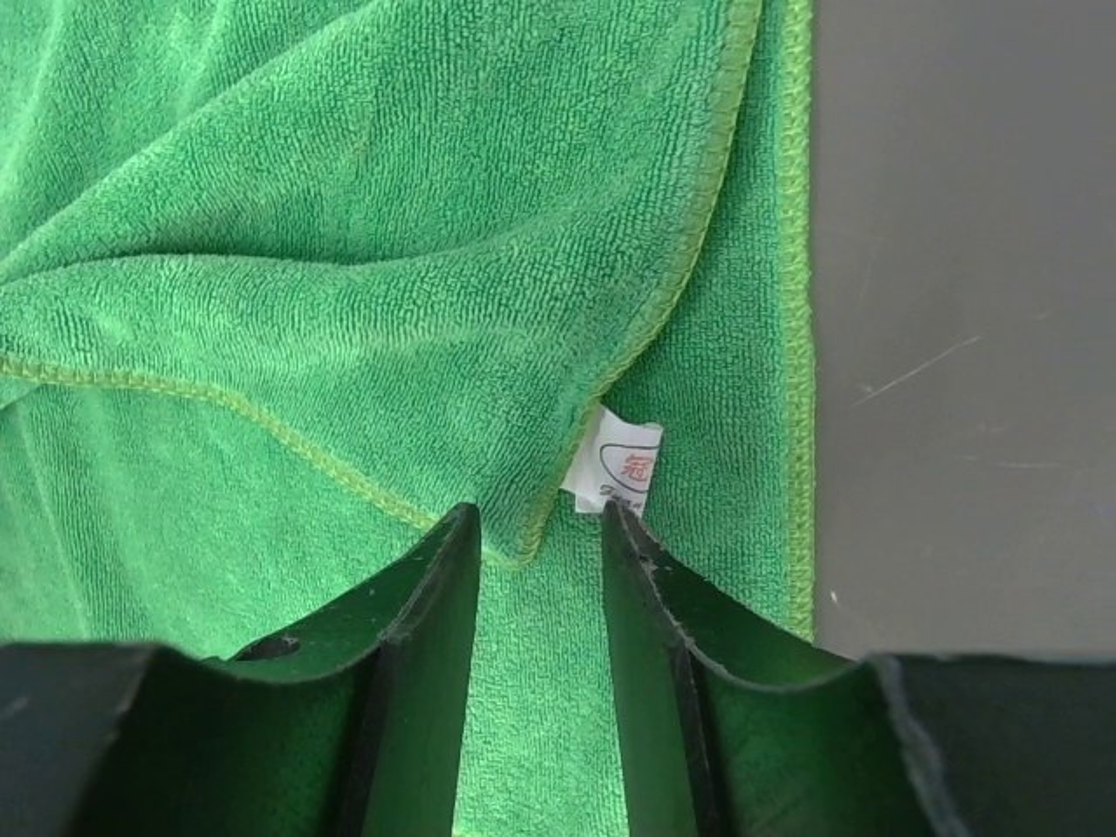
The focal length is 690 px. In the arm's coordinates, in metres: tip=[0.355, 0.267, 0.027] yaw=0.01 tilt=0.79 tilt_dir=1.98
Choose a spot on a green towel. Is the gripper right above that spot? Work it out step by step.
Green towel: pixel (342, 253)
Where the gripper would land: (543, 515)
Gap right in the picture ≈ -0.047 m
Gap up in the picture ≈ 0.056 m
Picture right, in the arm's axes = (cos(yaw), sin(yaw)) = (cos(0.01), sin(0.01)) = (1.000, 0.010)
Picture up, in the arm's axes = (-sin(yaw), cos(yaw)) = (-0.010, 1.000)
Move = gap right × picture right + gap up × picture up = -0.047 × (1.000, 0.010) + 0.056 × (-0.010, 1.000) = (-0.048, 0.056) m
New position = tip + move = (0.355, 0.267) + (-0.048, 0.056) = (0.307, 0.323) m
Distance to move = √((-0.048)² + 0.056²) = 0.074 m
Lined up (within 0.02 m)? 0.074 ≥ 0.02, so no
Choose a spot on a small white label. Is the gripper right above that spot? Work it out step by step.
Small white label: pixel (614, 462)
Where the gripper would land: (543, 515)
Gap right in the picture ≈ 0.014 m
Gap up in the picture ≈ 0.012 m
Picture right, in the arm's axes = (cos(yaw), sin(yaw)) = (cos(0.01), sin(0.01)) = (1.000, 0.010)
Picture up, in the arm's axes = (-sin(yaw), cos(yaw)) = (-0.010, 1.000)
Move = gap right × picture right + gap up × picture up = 0.014 × (1.000, 0.010) + 0.012 × (-0.010, 1.000) = (0.014, 0.012) m
New position = tip + move = (0.355, 0.267) + (0.014, 0.012) = (0.369, 0.279) m
Distance to move = √(0.014² + 0.012²) = 0.018 m
Lined up (within 0.02 m)? 0.018 < 0.02, so yes
